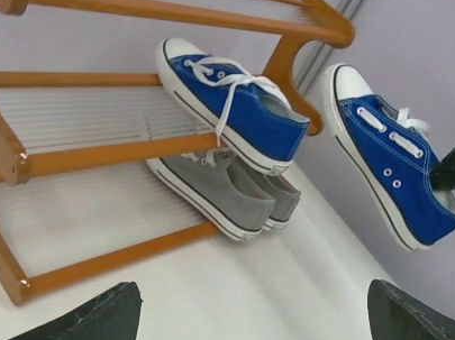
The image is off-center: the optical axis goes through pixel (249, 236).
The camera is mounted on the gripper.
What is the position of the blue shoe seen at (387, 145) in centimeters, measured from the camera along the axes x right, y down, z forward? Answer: 15.8, -10.5, 50.3
